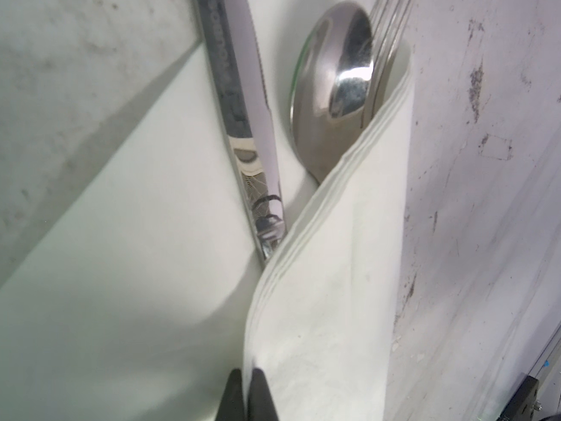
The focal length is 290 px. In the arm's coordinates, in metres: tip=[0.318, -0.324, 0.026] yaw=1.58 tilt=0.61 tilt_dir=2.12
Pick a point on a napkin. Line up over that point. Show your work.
Napkin: at (74, 389)
Spot straight below the gripper: (233, 373)
Gap right in the picture ≈ -0.047 m
Gap up in the picture ≈ 0.014 m, after correcting for the viewing angle (in raw pixels, the point is below the landing spot)
Picture right, in the arm's axes = (cos(yaw), sin(yaw)) = (cos(1.58), sin(1.58)) = (-0.009, 1.000)
Picture up, in the arm's axes = (-sin(yaw), cos(yaw)) = (-1.000, -0.009)
Move = gap right · picture right + gap up · picture up = -0.047 · (-0.009, 1.000) + 0.014 · (-1.000, -0.009) = (-0.014, -0.047) m
Goal = tip + move = (0.318, -0.324) + (-0.014, -0.047) = (0.304, -0.371) m
Distance to move = √((-0.014)² + (-0.047)²) = 0.049 m
Lined up before moving (within 0.02 m)? 0.049 ≥ 0.02, so no
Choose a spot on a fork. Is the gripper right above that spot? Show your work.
Fork: at (389, 18)
Spot straight below the gripper: (233, 373)
Gap right in the picture ≈ 0.062 m
Gap up in the picture ≈ 0.119 m
Picture right, in the arm's axes = (cos(yaw), sin(yaw)) = (cos(1.58), sin(1.58)) = (-0.009, 1.000)
Picture up, in the arm's axes = (-sin(yaw), cos(yaw)) = (-1.000, -0.009)
Move = gap right · picture right + gap up · picture up = 0.062 · (-0.009, 1.000) + 0.119 · (-1.000, -0.009) = (-0.120, 0.061) m
Goal = tip + move = (0.318, -0.324) + (-0.120, 0.061) = (0.198, -0.263) m
Distance to move = √((-0.120)² + 0.061²) = 0.135 m
Lined up (within 0.02 m)? 0.135 ≥ 0.02, so no
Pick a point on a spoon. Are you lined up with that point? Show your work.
Spoon: at (334, 68)
Spot straight below the gripper: (233, 373)
Gap right in the picture ≈ 0.026 m
Gap up in the picture ≈ 0.095 m
Picture right, in the arm's axes = (cos(yaw), sin(yaw)) = (cos(1.58), sin(1.58)) = (-0.009, 1.000)
Picture up, in the arm's axes = (-sin(yaw), cos(yaw)) = (-1.000, -0.009)
Move = gap right · picture right + gap up · picture up = 0.026 · (-0.009, 1.000) + 0.095 · (-1.000, -0.009) = (-0.095, 0.025) m
Goal = tip + move = (0.318, -0.324) + (-0.095, 0.025) = (0.223, -0.299) m
Distance to move = √((-0.095)² + 0.025²) = 0.098 m
Lined up (within 0.02 m)? 0.098 ≥ 0.02, so no
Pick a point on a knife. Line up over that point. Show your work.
Knife: at (226, 21)
Spot straight below the gripper: (233, 373)
Gap right in the picture ≈ -0.007 m
Gap up in the picture ≈ 0.101 m
Picture right, in the arm's axes = (cos(yaw), sin(yaw)) = (cos(1.58), sin(1.58)) = (-0.009, 1.000)
Picture up, in the arm's axes = (-sin(yaw), cos(yaw)) = (-1.000, -0.009)
Move = gap right · picture right + gap up · picture up = -0.007 · (-0.009, 1.000) + 0.101 · (-1.000, -0.009) = (-0.101, -0.008) m
Goal = tip + move = (0.318, -0.324) + (-0.101, -0.008) = (0.217, -0.332) m
Distance to move = √((-0.101)² + (-0.008)²) = 0.101 m
Lined up before moving (within 0.02 m)? 0.101 ≥ 0.02, so no
